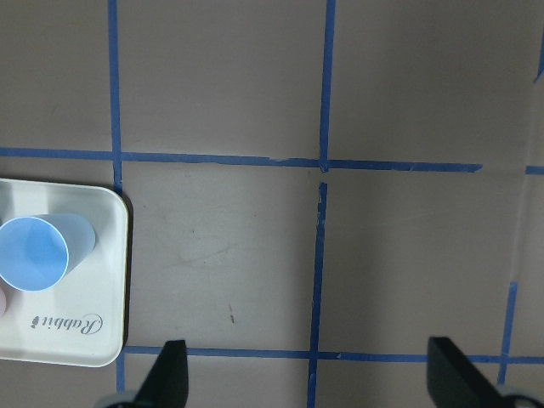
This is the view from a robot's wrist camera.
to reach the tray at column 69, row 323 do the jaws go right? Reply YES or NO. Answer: NO
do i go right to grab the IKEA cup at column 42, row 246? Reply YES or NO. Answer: NO
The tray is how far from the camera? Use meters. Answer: 0.484 m
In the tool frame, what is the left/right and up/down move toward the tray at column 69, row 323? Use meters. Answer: 0.267 m to the left / 0.123 m down
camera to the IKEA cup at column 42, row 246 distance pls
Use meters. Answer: 0.448 m
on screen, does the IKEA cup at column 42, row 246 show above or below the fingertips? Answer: above
